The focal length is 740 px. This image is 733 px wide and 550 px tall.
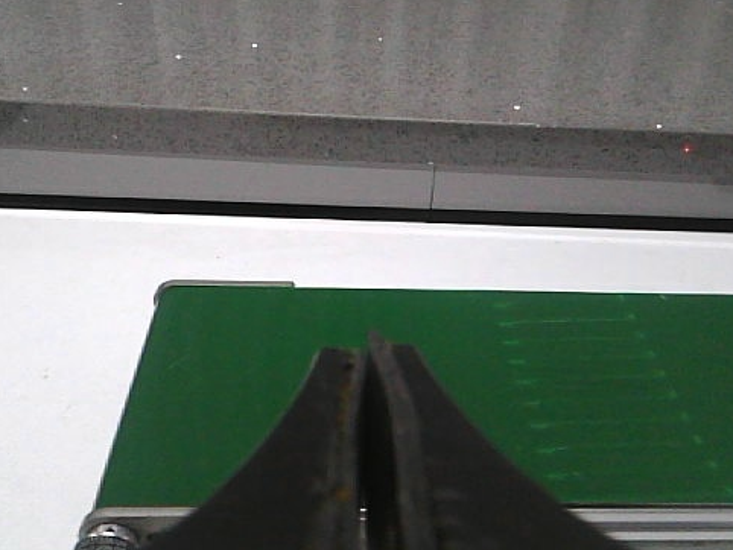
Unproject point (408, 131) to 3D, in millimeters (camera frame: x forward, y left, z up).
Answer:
(583, -33, 114)

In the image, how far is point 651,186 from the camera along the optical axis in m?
0.624

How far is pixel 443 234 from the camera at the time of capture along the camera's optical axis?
624mm

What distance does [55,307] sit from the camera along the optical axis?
52.4 centimetres

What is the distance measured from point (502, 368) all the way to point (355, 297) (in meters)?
0.096

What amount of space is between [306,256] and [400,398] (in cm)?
49.1

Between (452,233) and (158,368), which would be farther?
(452,233)

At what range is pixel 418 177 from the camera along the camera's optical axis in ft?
2.014

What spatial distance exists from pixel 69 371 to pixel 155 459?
16.7 centimetres

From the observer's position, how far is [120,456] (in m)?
0.339

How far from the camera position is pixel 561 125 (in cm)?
58.1

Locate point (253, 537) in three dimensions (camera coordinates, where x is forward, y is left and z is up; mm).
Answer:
(67, 10, -23)

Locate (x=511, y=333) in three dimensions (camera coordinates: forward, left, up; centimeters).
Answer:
(42.2, -8.1, -3.3)

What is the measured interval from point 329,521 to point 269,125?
533mm

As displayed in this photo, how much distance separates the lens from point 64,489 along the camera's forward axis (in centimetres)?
40.6

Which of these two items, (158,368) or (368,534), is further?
(158,368)

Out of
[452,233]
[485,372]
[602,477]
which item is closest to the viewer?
[602,477]

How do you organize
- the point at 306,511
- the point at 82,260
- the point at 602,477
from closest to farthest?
1. the point at 306,511
2. the point at 602,477
3. the point at 82,260

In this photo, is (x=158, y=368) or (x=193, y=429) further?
(x=158, y=368)

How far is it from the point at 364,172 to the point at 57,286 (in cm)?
25.0

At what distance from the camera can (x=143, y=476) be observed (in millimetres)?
330

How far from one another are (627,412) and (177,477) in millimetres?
217

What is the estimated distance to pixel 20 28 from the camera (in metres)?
0.708
